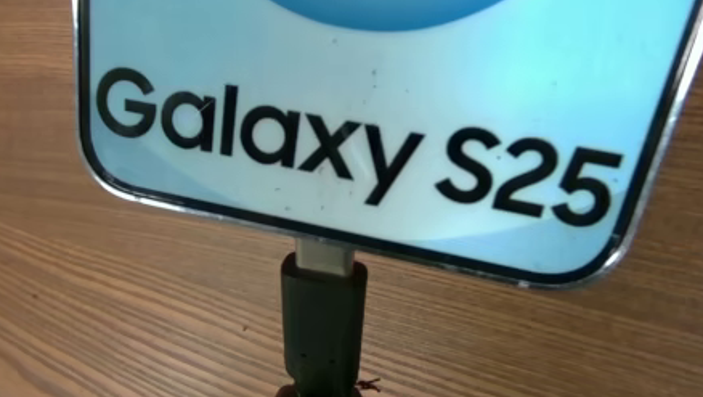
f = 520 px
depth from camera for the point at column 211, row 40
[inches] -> Approximately 2.7 inches.
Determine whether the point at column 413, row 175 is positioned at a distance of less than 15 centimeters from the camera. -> yes
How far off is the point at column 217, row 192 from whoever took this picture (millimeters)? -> About 73 millimeters.
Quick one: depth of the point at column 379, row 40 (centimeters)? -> 6.5 centimeters from the camera.
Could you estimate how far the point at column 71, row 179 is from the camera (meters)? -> I'd estimate 0.364 meters.
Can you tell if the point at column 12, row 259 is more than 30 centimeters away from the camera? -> yes
